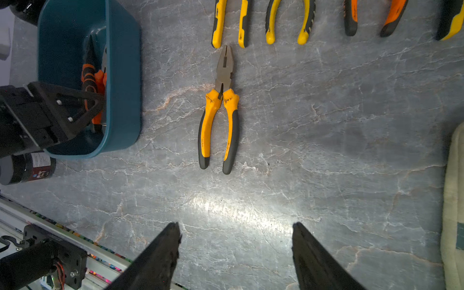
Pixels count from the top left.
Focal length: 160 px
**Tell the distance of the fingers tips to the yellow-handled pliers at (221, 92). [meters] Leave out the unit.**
0.176

